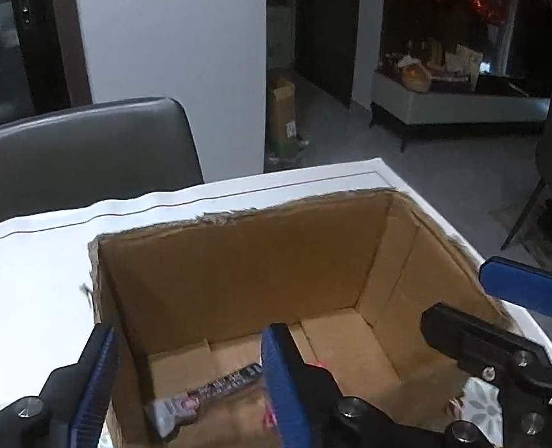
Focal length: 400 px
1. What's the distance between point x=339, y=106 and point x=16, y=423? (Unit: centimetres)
Close to 291.6 cm.
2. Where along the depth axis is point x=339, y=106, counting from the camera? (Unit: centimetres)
That's 278.5 cm.
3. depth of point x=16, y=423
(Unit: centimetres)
Close to 6.1 cm.
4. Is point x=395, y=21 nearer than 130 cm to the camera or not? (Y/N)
N
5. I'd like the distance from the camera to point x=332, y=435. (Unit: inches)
Estimated at 3.0 in.
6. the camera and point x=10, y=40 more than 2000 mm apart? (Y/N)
N
